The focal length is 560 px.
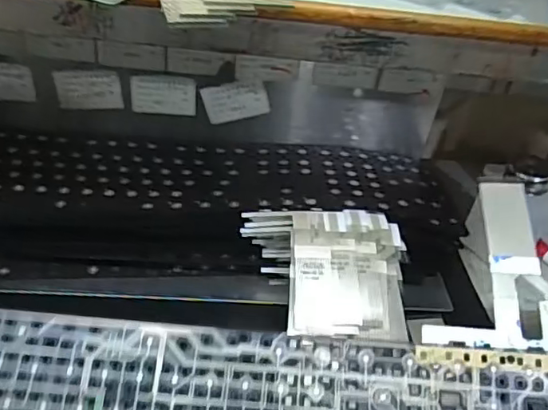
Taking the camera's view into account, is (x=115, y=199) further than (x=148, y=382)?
Yes

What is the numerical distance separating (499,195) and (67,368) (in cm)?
27.1

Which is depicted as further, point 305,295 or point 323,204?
point 323,204

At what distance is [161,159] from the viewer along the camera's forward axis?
1.741ft

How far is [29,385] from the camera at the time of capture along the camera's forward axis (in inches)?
11.61

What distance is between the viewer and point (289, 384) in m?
0.297

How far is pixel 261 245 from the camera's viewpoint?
1.552 feet

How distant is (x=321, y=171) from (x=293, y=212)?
8.1 cm

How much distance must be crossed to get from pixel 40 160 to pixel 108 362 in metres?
0.272

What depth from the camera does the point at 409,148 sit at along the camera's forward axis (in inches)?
23.35

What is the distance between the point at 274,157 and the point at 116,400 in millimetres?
300

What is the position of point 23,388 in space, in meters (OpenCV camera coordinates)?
(-0.133, 0.098, 0.294)

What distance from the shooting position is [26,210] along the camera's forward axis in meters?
0.461

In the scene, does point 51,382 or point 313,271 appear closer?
point 51,382

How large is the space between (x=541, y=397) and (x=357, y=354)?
98 millimetres

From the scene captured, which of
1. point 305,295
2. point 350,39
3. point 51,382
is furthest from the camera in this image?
point 305,295

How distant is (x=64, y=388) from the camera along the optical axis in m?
0.295

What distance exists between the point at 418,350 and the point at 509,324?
0.175 feet

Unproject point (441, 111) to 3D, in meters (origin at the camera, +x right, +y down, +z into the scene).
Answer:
(0.208, -0.116, 0.699)

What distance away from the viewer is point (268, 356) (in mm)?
303

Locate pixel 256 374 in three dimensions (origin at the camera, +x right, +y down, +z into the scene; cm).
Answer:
(-0.9, 9.1, 29.9)

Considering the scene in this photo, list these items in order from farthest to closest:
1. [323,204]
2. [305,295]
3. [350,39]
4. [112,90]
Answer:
[112,90] → [323,204] → [305,295] → [350,39]

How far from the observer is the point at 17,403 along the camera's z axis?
0.291 metres
